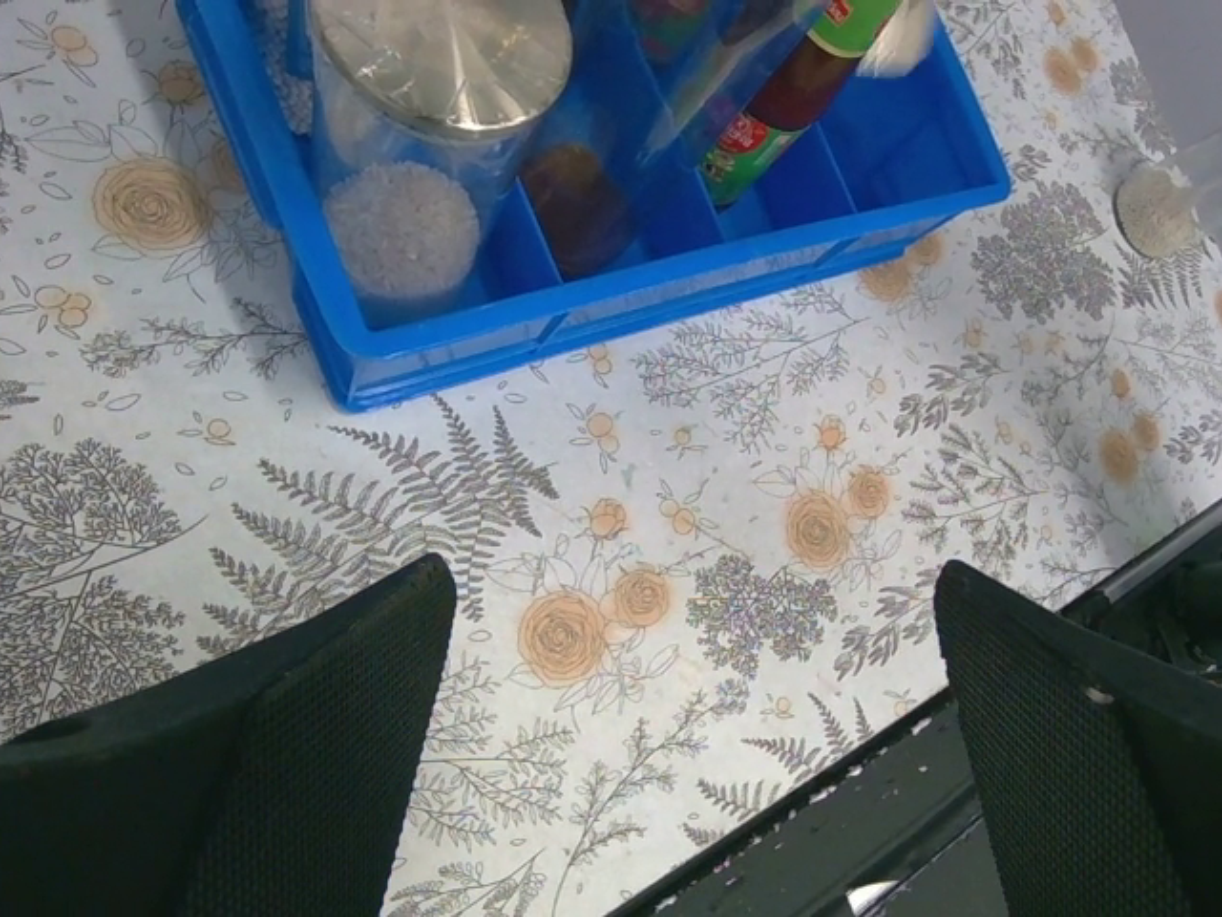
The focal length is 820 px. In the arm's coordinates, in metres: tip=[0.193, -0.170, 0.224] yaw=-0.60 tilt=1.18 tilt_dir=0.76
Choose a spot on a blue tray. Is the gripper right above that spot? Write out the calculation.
Blue tray: pixel (892, 167)
Spot straight below the gripper: (463, 635)
Error right in the picture: about 0.220 m
Error up in the picture: about 0.275 m
Picture right, in the arm's axes = (cos(yaw), sin(yaw)) = (cos(-0.60), sin(-0.60)) = (0.825, -0.565)
Picture up, in the arm's axes = (-sin(yaw), cos(yaw)) = (0.565, 0.825)
Move = error right * picture right + error up * picture up = 0.220 * (0.825, -0.565) + 0.275 * (0.565, 0.825) = (0.337, 0.103) m
Target = tip + move = (0.193, -0.170) + (0.337, 0.103) = (0.530, -0.067) m
Distance to move = sqrt(0.337^2 + 0.103^2) = 0.352 m
Lined up (within 0.02 m)? 0.352 >= 0.02, so no
